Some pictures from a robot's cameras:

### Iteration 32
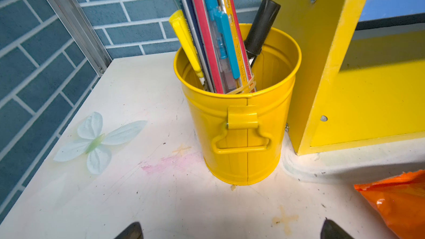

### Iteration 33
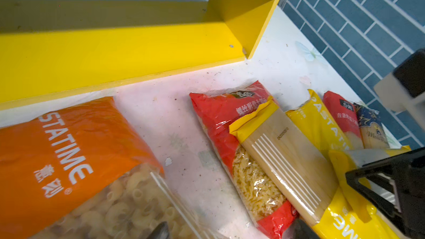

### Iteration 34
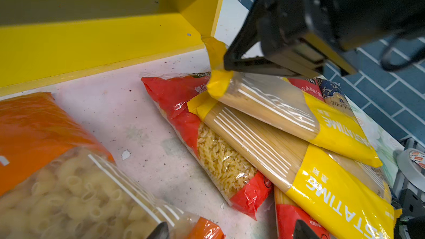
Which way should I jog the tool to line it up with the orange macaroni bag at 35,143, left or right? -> Confirmed: left.
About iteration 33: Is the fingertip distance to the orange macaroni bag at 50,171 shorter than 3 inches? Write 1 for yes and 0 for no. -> 0
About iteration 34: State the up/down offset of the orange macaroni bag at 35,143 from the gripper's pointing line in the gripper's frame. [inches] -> Roughly 0.5 inches up.
